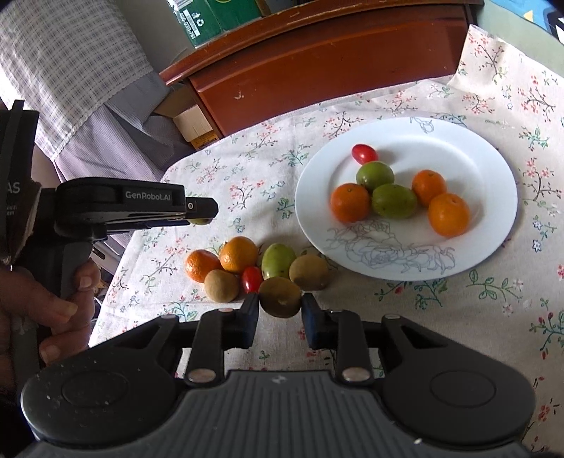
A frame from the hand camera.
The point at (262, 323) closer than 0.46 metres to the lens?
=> yes
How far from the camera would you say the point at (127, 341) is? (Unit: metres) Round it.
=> The distance between the lens and the point at (127, 341) is 0.07 metres.
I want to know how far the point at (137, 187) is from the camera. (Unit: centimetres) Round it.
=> The distance from the camera to the point at (137, 187) is 13 centimetres.
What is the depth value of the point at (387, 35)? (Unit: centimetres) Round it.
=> Along the camera's viewing axis, the point at (387, 35) is 25 centimetres out.
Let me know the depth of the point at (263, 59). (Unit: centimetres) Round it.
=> The z-distance from the camera to the point at (263, 59) is 30 centimetres.
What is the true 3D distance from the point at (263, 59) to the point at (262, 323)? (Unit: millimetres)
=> The actual distance between the point at (263, 59) and the point at (262, 323) is close to 332 millimetres.
